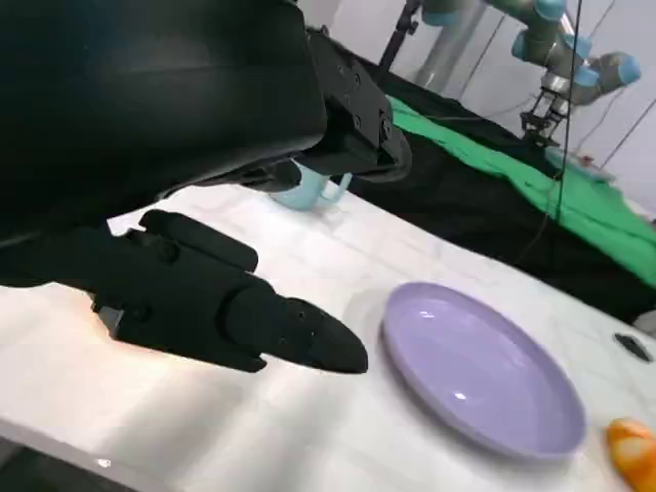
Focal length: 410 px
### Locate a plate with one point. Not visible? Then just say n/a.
(482, 369)

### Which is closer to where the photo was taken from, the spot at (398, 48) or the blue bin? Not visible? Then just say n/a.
n/a

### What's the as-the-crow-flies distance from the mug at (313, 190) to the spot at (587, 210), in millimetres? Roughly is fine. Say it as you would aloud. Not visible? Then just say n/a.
Six hundred eighty-one millimetres

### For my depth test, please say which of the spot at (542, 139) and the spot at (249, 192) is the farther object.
The spot at (542, 139)

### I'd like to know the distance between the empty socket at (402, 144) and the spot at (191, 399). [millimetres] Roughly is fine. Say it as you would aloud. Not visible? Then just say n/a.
n/a

